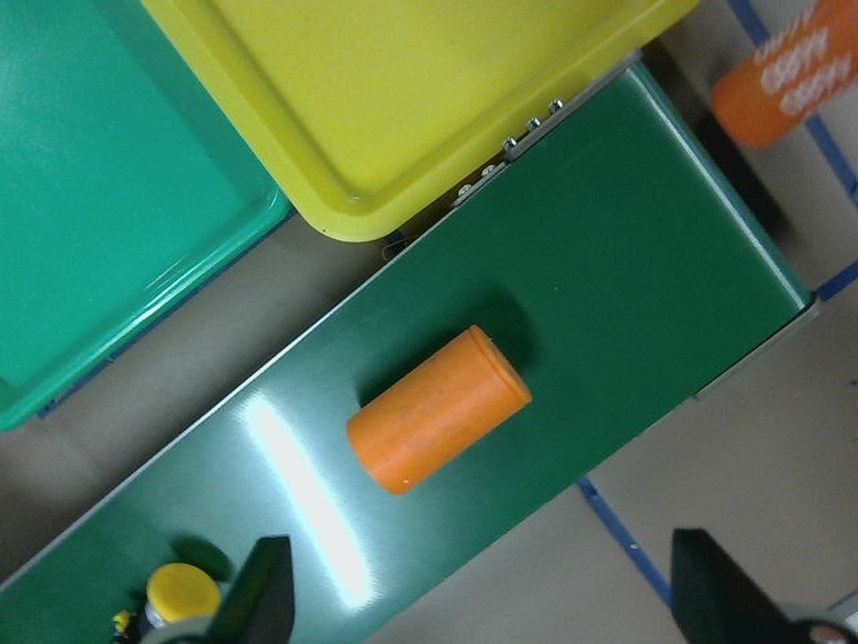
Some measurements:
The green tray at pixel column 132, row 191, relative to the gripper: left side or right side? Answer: left
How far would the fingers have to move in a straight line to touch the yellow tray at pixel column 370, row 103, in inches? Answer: 10.9
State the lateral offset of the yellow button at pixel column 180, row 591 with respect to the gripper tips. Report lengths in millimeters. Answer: 145 left
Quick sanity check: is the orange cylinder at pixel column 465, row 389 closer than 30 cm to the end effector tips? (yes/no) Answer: yes
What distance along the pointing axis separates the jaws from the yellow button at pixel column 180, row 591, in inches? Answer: 6.2
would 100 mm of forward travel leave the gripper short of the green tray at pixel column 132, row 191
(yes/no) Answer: yes
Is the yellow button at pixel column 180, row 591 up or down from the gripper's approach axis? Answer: down
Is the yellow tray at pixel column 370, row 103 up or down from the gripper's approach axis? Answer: up
